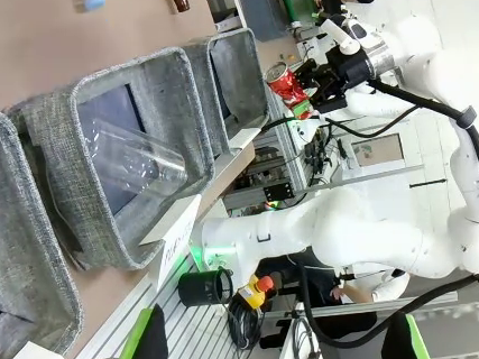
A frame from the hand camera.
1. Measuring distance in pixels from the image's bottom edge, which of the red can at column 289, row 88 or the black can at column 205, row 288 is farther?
the red can
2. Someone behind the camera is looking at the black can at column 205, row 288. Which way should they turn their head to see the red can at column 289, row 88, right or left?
right
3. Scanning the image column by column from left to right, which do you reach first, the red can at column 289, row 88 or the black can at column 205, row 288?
the black can
